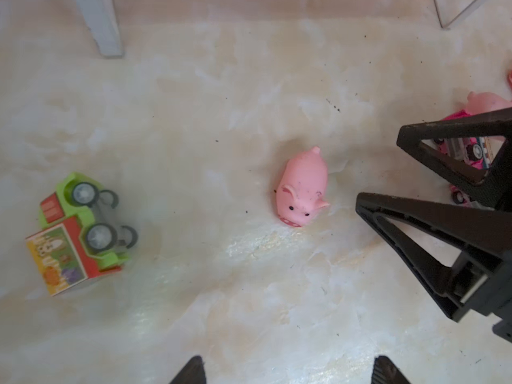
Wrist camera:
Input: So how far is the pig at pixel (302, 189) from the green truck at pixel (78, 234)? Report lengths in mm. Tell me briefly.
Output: approx 120 millimeters
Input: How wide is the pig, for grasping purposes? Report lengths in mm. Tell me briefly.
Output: I'd say 32 millimeters.
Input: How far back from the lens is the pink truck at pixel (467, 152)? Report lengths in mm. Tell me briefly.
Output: That's 218 millimeters.
